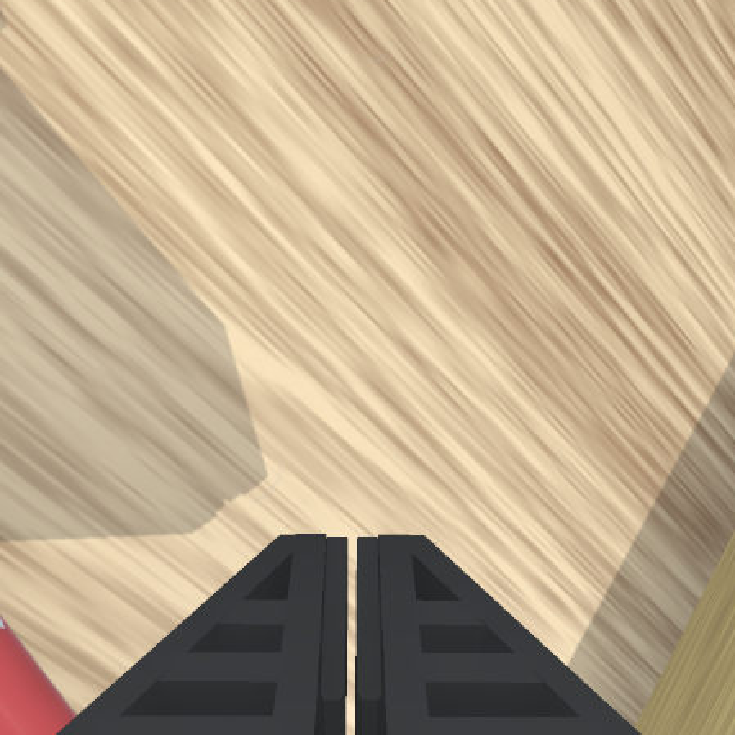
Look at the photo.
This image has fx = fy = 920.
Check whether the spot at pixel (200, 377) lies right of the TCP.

no

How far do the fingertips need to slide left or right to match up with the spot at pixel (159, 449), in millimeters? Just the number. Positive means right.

-22

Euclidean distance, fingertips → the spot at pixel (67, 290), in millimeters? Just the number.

45

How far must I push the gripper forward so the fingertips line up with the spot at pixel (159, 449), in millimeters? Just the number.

12

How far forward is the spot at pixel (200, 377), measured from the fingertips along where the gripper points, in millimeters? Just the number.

17

